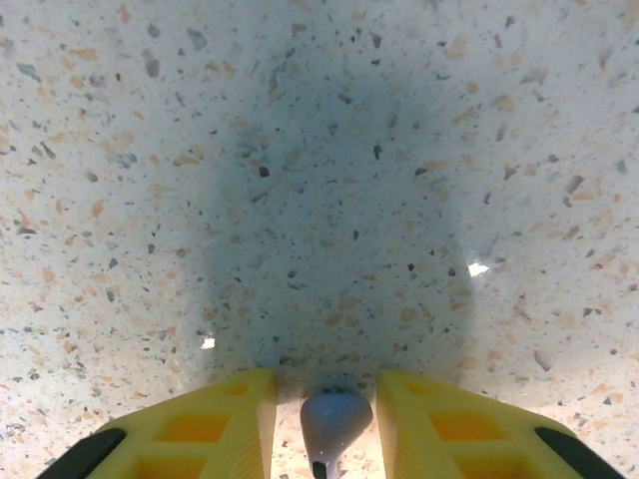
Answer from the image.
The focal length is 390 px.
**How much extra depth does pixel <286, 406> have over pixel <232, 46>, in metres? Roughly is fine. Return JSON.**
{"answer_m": 0.03}

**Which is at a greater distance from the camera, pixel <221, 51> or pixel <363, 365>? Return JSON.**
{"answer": "pixel <363, 365>"}

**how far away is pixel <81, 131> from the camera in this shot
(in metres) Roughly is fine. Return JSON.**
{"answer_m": 0.07}

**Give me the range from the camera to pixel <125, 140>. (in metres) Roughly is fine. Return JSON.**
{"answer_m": 0.07}

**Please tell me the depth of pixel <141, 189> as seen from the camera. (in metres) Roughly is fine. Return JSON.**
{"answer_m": 0.08}

